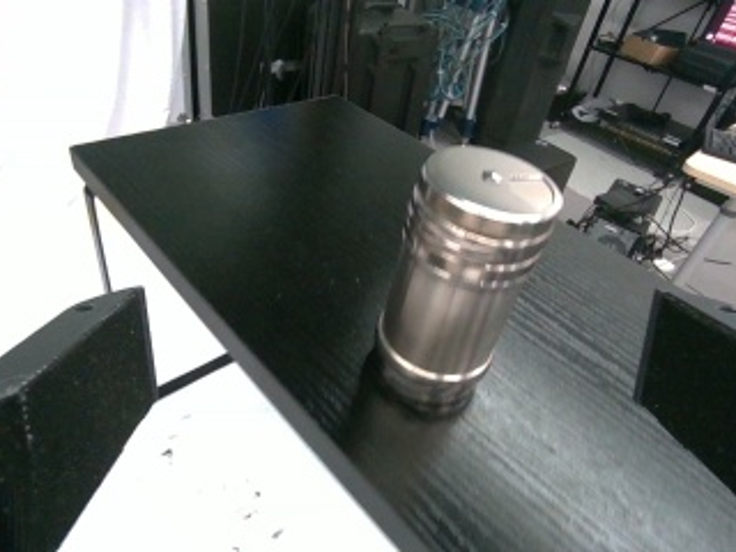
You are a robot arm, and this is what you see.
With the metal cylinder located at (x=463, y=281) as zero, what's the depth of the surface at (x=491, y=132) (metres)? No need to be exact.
2.24
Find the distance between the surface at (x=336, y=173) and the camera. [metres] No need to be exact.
0.29
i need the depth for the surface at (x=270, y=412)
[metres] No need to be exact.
0.41
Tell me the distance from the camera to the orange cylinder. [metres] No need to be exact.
orange cylinder not found
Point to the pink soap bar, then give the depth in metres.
not in view
